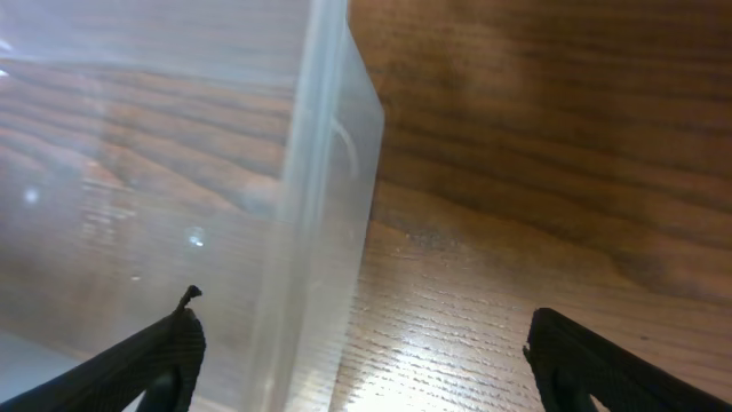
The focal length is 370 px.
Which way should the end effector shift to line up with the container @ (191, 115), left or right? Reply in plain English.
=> The answer is left.
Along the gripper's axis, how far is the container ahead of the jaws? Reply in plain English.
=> Approx. 123 mm.
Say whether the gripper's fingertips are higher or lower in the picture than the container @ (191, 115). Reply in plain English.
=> In the picture, the gripper's fingertips appear lower than the container @ (191, 115).
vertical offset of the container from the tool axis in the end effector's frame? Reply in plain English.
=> Around 33 mm up, I think.
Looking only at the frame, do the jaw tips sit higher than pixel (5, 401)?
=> Yes.
